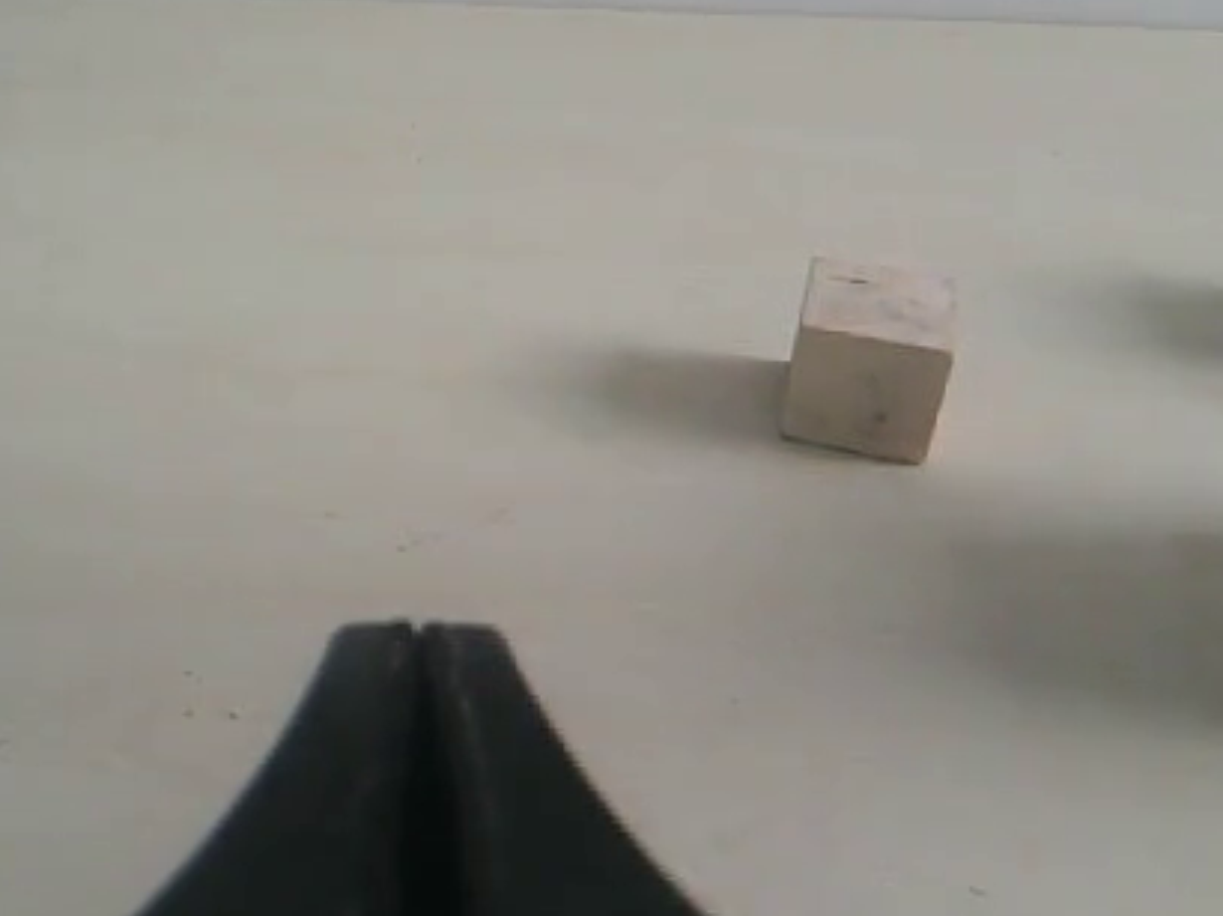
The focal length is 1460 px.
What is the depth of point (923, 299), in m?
0.407
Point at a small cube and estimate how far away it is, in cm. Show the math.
Position in the image: (869, 377)
Opposite edges: (853, 453), (890, 268)
Apparent size = √((890 − 853)² + (453 − 268)²) = 189 px
True size ≈ 5.3 cm
Distance = focal length × true size ÷ apparent size = 1460 × 5.3 ÷ 189 = 40.9 cm
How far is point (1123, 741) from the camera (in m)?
0.334
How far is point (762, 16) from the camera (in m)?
0.663
